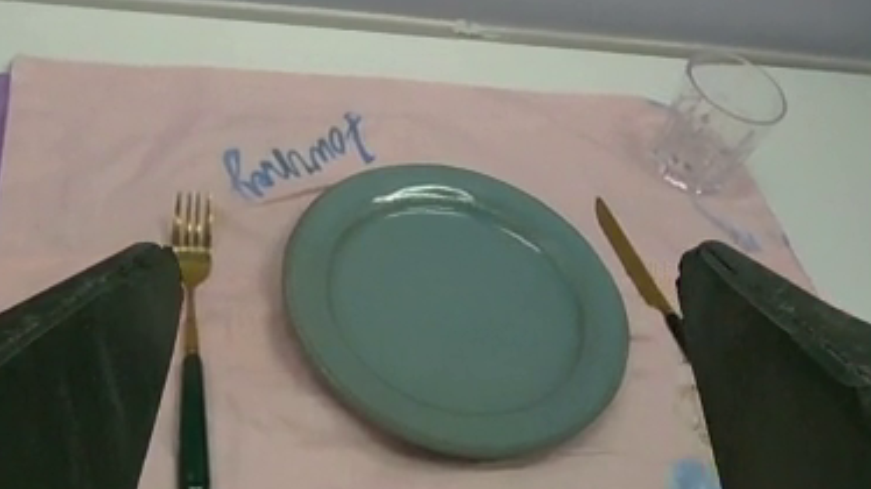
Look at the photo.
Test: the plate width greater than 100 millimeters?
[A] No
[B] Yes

B

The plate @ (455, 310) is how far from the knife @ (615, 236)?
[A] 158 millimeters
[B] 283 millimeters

A

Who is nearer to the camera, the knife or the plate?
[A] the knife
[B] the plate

B

